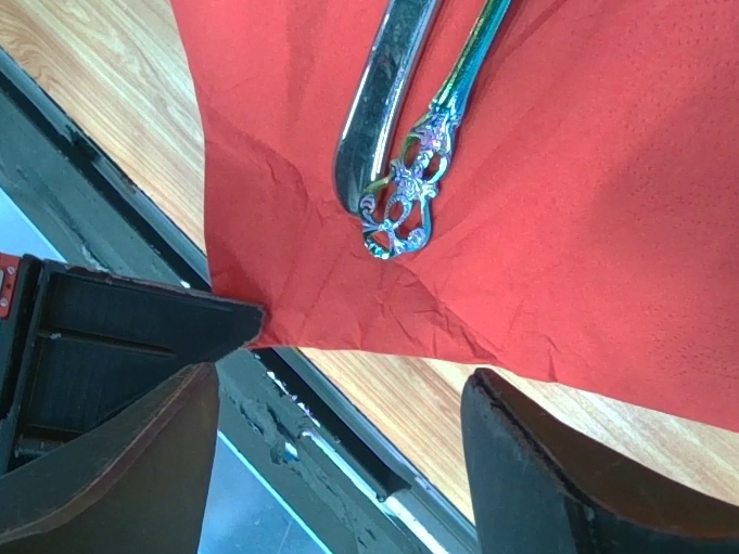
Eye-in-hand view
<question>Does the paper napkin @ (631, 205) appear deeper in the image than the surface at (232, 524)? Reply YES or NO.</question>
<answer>NO</answer>
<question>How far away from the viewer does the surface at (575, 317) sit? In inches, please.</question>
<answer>8.0</answer>
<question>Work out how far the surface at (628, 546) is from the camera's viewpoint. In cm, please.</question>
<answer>6.1</answer>
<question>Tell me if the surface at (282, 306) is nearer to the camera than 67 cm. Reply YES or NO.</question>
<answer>YES</answer>
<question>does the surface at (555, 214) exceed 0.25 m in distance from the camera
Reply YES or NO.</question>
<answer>NO</answer>
